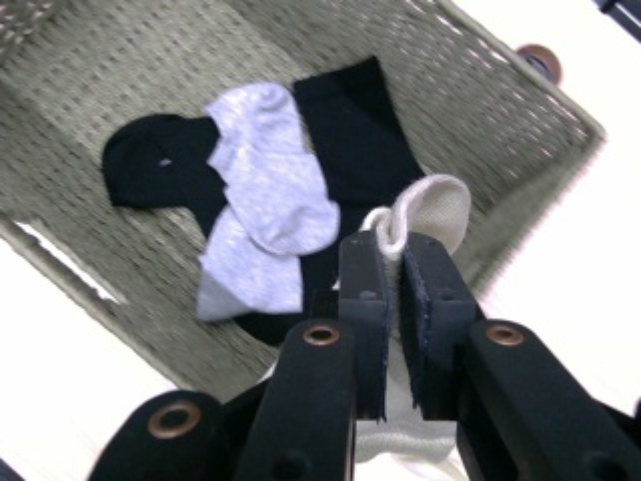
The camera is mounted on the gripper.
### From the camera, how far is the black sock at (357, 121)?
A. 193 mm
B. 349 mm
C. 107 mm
B. 349 mm

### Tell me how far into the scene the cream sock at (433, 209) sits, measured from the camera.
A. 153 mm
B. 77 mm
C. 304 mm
A. 153 mm

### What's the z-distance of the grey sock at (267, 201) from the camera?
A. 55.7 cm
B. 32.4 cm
B. 32.4 cm

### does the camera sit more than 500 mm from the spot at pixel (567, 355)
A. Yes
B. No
B. No

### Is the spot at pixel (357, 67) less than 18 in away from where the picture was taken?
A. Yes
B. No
A. Yes

